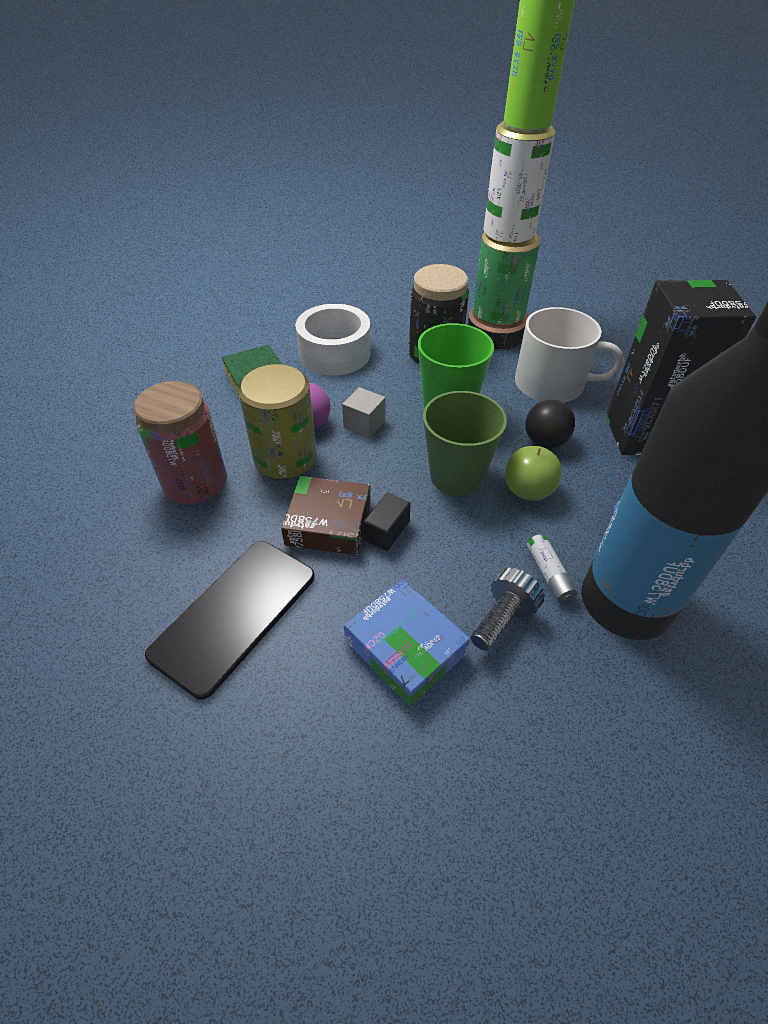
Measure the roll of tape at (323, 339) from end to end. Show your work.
True size: about 9.5 cm
Edges: (297, 341), (369, 338)
Size in the image = sqrt((369 - 297)^2 + (341 - 338)^2) = 72 px
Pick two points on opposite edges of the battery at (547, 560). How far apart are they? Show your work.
True size: about 7.3 cm
Edges: (534, 536), (569, 600)
Size in the image = sqrt((569 - 534)^2 + (600 - 536)^2) = 73 px
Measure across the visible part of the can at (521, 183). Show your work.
True size: about 6.3 cm
Edges: (490, 179), (544, 186)
Size in the image = sqrt((544 - 490)^2 + (186 - 179)^2) = 54 px
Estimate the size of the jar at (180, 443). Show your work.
True size: about 12.8 cm
Edges: (161, 383), (200, 501)
Size in the image = sqrt((200 - 161)^2 + (501 - 383)^2) = 124 px
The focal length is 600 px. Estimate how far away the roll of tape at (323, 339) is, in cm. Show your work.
Depth = focal length * true size / size in the image = 600 * 9.5 / 72 = 79.2 cm
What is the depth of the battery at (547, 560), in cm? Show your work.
Depth = focal length * true size / size in the image = 600 * 7.3 / 73 = 60.0 cm
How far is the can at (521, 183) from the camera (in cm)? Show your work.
Depth = focal length * true size / size in the image = 600 * 6.3 / 54 = 70.0 cm
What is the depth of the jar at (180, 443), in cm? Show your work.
Depth = focal length * true size / size in the image = 600 * 12.8 / 124 = 61.9 cm
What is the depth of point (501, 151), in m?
0.680
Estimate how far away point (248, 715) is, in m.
0.506
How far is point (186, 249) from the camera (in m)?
1.045
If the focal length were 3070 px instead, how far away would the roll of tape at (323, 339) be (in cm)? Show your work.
Depth = focal length * true size / size in the image = 3070 * 9.5 / 72 = 405.1 cm
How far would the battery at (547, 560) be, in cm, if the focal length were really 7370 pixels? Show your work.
Depth = focal length * true size / size in the image = 7370 * 7.3 / 73 = 737.0 cm
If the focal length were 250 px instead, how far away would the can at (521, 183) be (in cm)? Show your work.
Depth = focal length * true size / size in the image = 250 * 6.3 / 54 = 29.2 cm
